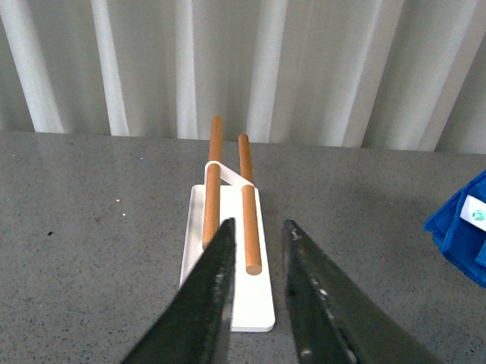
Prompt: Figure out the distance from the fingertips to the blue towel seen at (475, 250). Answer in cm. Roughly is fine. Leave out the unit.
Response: 33

